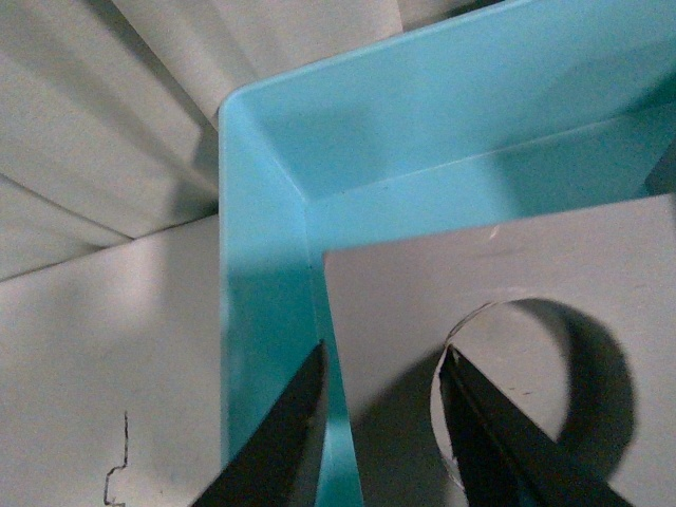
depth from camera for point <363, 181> The camera is 27.5 cm from point <363, 181>.
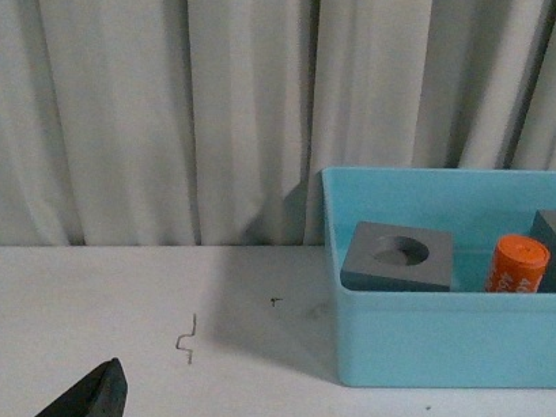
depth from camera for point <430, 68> The camera is 54.6 cm from point <430, 68>.
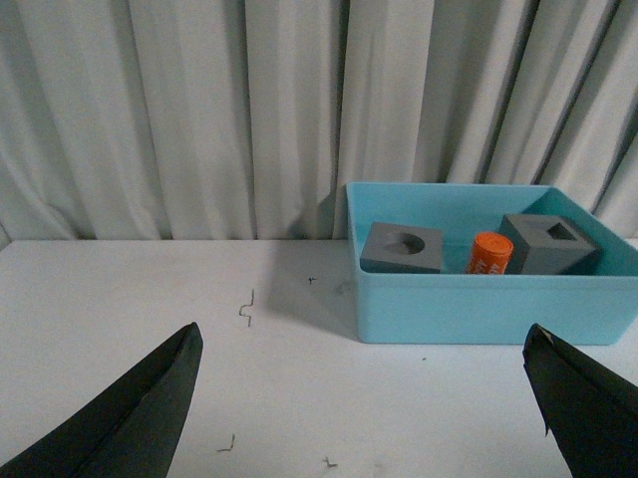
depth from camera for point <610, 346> The camera is 46.0 cm from point <610, 346>.
